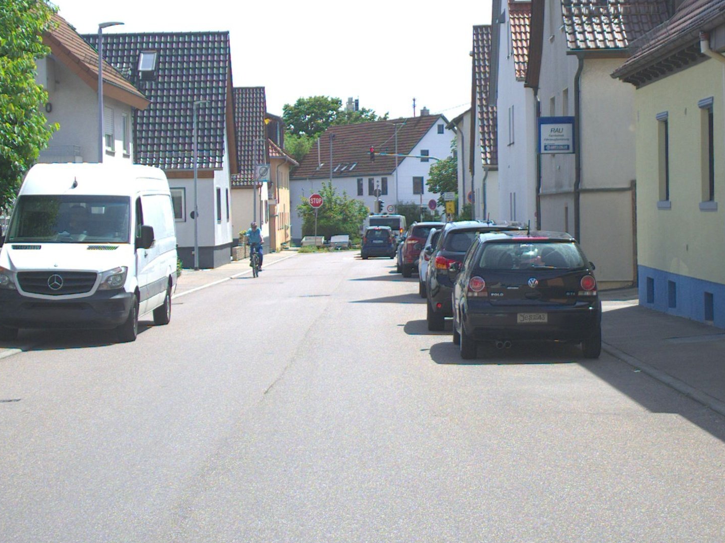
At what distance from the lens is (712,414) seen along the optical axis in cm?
1393

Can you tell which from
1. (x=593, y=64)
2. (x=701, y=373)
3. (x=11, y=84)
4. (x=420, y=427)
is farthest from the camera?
(x=593, y=64)

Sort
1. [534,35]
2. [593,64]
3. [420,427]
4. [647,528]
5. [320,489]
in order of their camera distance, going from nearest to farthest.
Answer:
[647,528] → [320,489] → [420,427] → [593,64] → [534,35]

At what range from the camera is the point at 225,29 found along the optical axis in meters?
71.9

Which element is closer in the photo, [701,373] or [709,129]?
[701,373]

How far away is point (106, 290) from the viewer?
2386 cm

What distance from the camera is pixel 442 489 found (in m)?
10.1

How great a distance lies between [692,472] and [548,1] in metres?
34.0

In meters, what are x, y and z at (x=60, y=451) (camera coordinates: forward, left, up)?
(12.17, 2.11, -1.26)

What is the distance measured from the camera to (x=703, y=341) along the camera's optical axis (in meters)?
20.7

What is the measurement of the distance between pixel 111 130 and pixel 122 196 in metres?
23.7

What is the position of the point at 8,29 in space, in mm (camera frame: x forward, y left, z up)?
(25728, 5261, 3570)

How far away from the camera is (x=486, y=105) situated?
7352 centimetres

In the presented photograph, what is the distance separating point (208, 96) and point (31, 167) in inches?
1740

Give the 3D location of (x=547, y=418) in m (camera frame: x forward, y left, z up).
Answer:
(13.73, -1.46, -1.15)

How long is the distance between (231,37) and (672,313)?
4779 cm

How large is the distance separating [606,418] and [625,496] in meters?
3.87

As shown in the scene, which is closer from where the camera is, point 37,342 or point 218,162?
point 37,342

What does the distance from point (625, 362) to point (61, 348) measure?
316 inches

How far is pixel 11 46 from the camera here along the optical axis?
25467mm

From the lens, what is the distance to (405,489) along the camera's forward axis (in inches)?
397

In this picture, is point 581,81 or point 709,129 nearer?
point 709,129

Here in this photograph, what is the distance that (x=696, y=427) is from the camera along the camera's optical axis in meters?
13.1
